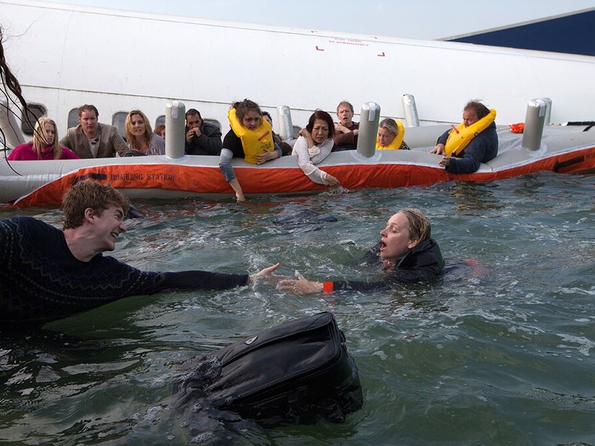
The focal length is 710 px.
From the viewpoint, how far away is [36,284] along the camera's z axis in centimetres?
366

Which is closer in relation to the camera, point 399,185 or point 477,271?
point 477,271

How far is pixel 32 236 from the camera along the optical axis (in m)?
3.57

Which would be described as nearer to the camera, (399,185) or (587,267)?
(587,267)

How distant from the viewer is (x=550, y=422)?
334 cm

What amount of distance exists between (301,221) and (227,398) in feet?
15.9

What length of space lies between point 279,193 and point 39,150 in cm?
331

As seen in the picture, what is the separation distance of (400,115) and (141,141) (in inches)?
199

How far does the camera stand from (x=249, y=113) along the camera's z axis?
31.1ft

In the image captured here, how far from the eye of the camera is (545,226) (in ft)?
25.3

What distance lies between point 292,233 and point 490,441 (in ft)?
14.6

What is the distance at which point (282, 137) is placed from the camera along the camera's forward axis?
39.0 ft

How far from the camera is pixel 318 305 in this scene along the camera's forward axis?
5.04 m

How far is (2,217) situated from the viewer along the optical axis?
8392 millimetres

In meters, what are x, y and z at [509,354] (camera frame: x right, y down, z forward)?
(1.23, 0.76, 4.14)

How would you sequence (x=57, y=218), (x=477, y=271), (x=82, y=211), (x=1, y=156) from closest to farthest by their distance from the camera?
(x=82, y=211) < (x=477, y=271) < (x=57, y=218) < (x=1, y=156)

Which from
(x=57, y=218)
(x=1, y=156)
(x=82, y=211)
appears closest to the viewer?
(x=82, y=211)

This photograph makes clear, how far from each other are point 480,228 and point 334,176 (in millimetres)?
2846

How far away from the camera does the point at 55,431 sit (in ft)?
10.3

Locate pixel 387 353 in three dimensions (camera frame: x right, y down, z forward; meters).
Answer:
(0.52, 0.75, 4.09)

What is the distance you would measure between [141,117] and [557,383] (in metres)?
7.60

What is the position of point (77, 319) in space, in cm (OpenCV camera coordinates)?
(-132, 58, 420)

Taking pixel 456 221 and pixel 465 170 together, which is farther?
pixel 465 170
